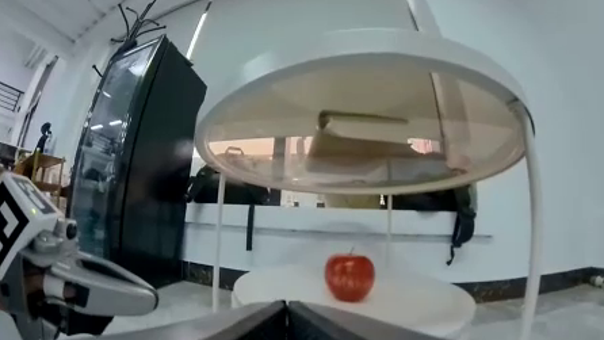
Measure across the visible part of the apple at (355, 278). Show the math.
True size ≈ 7.3 cm
Endpoints: (325, 278), (374, 278)
Apparent size = 374 - 325 = 49 px
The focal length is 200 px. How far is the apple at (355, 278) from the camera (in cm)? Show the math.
Depth = focal length · true size / apparent size = 200 · 7.3 / 49 = 29.8 cm
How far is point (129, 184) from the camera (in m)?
0.633
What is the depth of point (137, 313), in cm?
15.9
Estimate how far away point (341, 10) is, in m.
1.184
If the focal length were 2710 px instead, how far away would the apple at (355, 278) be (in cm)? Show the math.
Depth = focal length · true size / apparent size = 2710 · 7.3 / 49 = 403.7 cm
